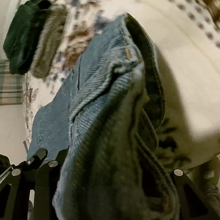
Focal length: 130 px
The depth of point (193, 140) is 14.2 centimetres.
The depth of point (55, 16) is 32.3 centimetres.
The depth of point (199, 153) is 13.4 centimetres.
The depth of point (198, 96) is 13.7 centimetres.
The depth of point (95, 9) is 22.2 centimetres.
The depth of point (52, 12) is 31.4 centimetres.
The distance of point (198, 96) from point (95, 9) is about 27.4 centimetres.
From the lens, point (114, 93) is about 6.3 centimetres away.
